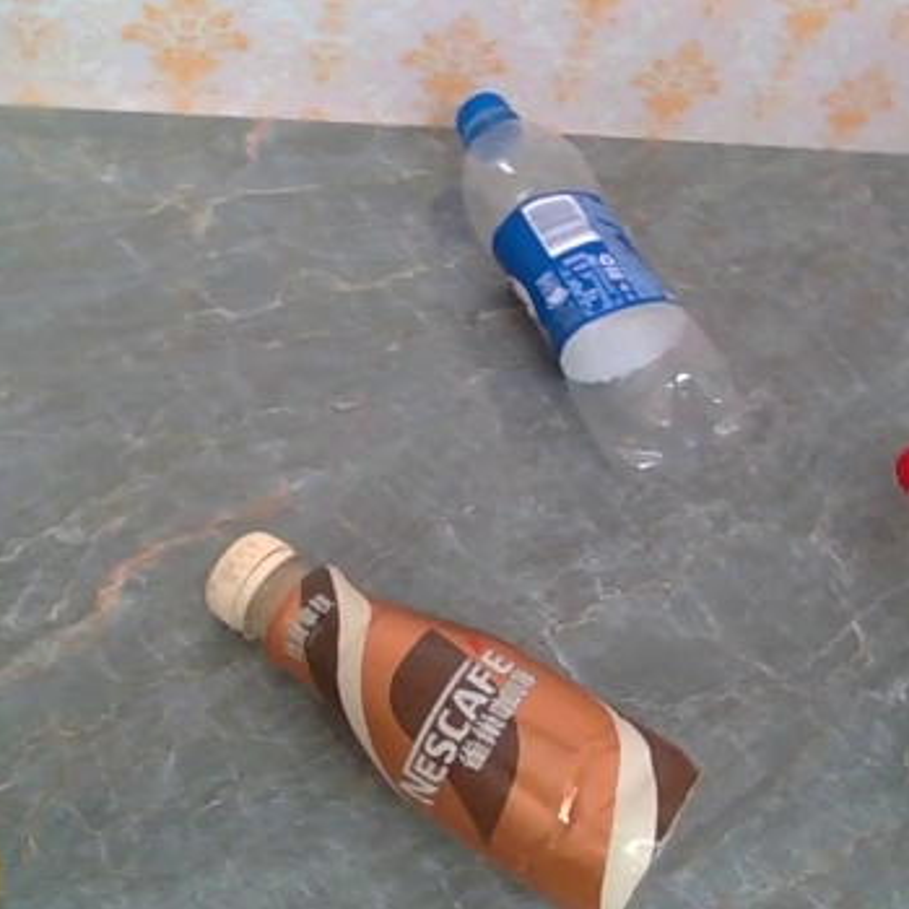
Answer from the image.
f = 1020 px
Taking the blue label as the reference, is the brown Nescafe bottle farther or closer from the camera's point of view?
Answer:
closer
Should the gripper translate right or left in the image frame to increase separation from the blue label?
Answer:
left
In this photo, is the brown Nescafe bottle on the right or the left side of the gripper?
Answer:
right
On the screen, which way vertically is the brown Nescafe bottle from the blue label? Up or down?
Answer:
down
